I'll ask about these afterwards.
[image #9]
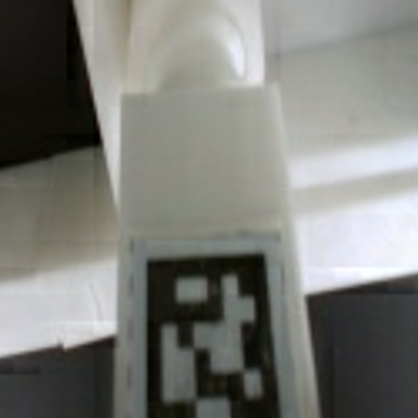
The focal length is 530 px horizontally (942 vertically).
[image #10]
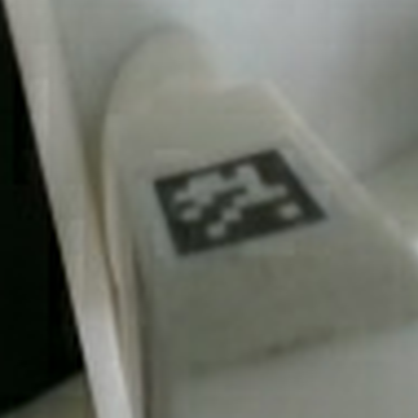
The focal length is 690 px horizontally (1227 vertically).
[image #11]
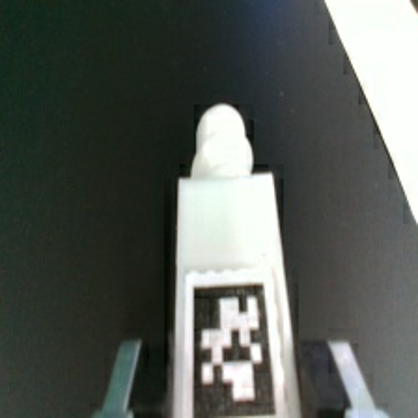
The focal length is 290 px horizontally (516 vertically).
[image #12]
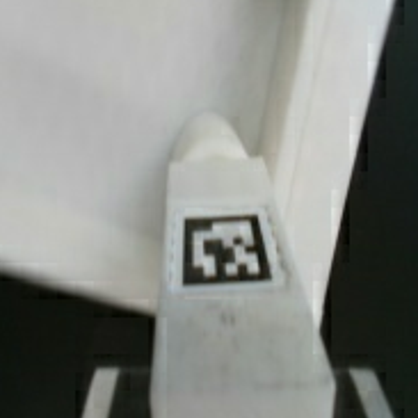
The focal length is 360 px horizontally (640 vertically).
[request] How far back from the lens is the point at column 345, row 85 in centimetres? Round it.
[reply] 13cm.
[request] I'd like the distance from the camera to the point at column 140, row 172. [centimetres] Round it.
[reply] 15cm.
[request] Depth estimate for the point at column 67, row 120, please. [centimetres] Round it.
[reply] 14cm.
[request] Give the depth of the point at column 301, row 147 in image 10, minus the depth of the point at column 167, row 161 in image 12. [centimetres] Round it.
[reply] -4cm.
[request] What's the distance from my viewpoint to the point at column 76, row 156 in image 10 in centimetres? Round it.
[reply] 14cm.
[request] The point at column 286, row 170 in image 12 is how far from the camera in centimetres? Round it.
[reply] 13cm.
